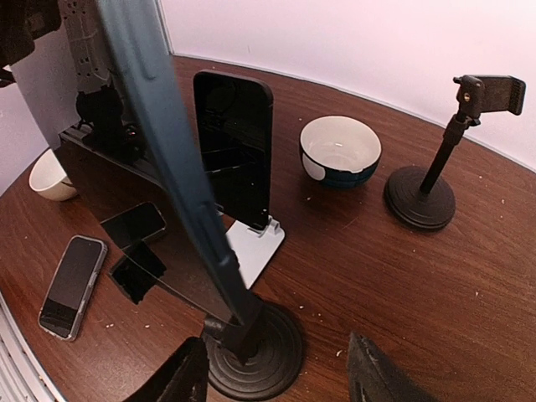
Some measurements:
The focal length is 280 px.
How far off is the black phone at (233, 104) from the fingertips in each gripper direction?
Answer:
3.1 cm to the left, 7.0 cm up, 15.0 cm forward
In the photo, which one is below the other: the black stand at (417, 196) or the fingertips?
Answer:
The fingertips
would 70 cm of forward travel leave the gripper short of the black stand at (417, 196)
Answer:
No
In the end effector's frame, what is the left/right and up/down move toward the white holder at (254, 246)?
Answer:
2.4 cm to the left, 10.5 cm down
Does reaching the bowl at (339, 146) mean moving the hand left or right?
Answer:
Right
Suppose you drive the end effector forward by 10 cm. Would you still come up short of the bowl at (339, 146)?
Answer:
Yes
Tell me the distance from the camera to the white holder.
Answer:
About 34.5 cm
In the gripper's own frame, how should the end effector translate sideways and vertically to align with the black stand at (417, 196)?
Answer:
20.0 cm to the right, 5.5 cm down
